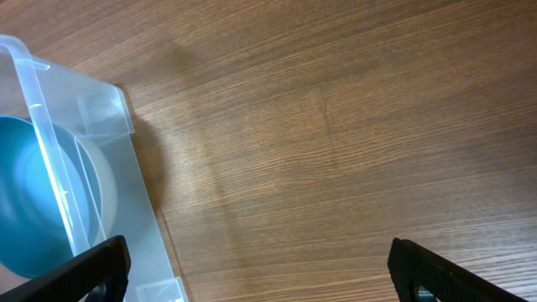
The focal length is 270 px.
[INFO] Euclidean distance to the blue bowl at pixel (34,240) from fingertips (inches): 17
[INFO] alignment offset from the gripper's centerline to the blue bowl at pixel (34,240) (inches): left 12, down 8
